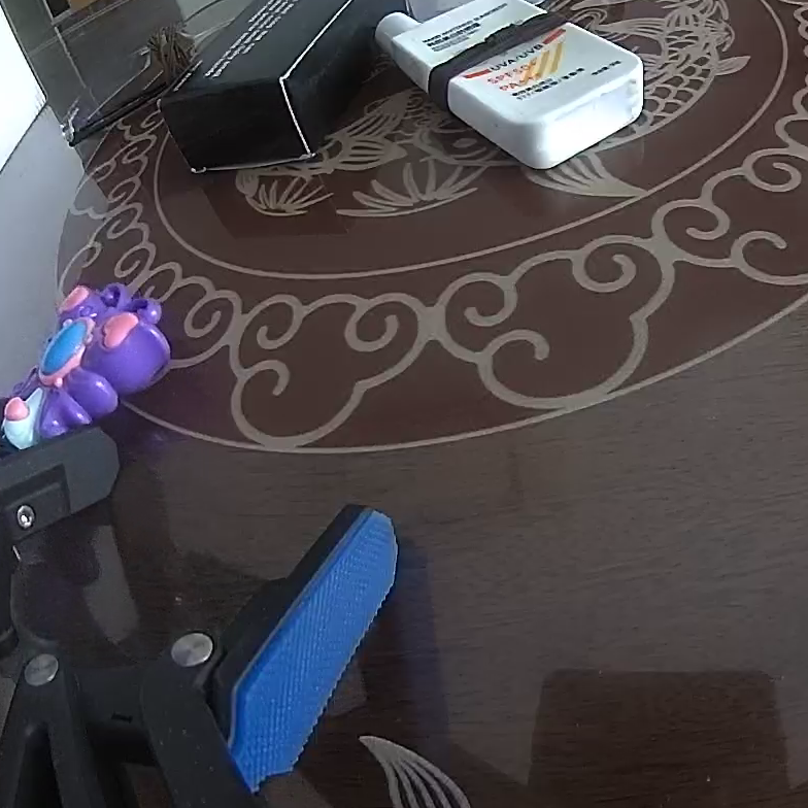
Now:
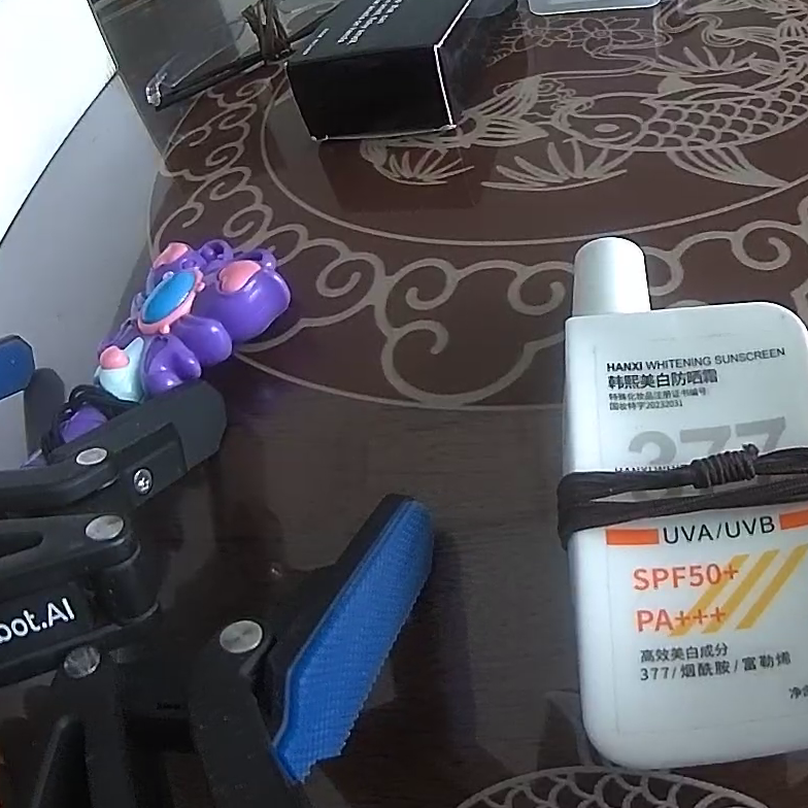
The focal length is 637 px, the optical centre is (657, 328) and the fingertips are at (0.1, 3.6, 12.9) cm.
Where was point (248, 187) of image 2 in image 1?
[139, 224]
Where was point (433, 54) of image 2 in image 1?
[280, 85]
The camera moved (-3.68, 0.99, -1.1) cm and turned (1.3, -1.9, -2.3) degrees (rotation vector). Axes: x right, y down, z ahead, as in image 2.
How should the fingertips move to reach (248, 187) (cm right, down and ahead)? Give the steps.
Match in image 1: (139, 224)
Lens distortion: too large to triangulate
Depth by eye: about 20.1 cm
Right of the camera: about -15.5 cm
Down from the camera: about -5.4 cm
From the fingertips = (right, down, depth) - fingertips = (-15.5, -5.4, 20.1) - (0.1, 3.6, 12.9) = (-15.6, -9.0, 7.2) cm
Would closing now pinch that exact spot? no
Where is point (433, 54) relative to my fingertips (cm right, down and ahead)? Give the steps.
Match in image 1: (280, 85)
Lens distortion: too large to triangulate
Depth by eye: about 18.3 cm
Right of the camera: about -7.2 cm
Down from the camera: about -8.9 cm
From the fingertips = (right, down, depth) - fingertips = (-7.2, -8.9, 18.3) - (0.1, 3.6, 12.9) = (-7.3, -12.5, 5.4) cm
Would closing now pinch that exact spot? no
